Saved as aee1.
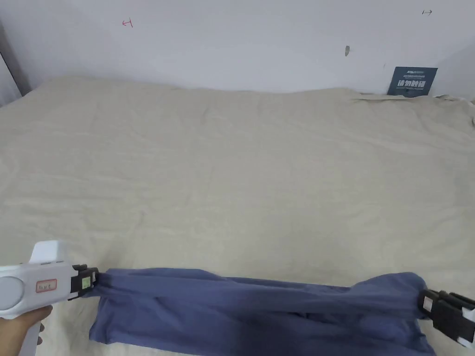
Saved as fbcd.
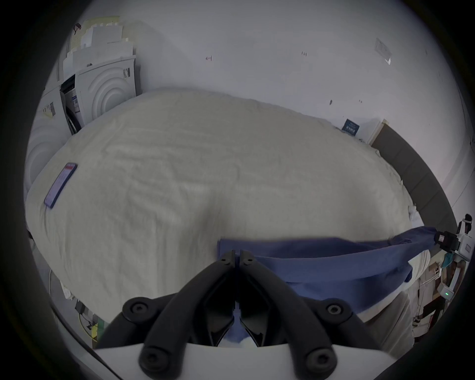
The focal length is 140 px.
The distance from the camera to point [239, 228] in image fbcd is 0.23 m.
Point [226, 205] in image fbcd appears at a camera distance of 0.26 m.
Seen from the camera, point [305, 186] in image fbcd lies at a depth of 0.33 m.
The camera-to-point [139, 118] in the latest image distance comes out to 0.42 m.
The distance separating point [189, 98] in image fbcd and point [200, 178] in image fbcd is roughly 0.63 m.
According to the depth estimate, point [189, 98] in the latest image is 0.65 m from the camera.
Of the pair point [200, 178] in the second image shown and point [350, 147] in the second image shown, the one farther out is point [350, 147] in the second image shown.
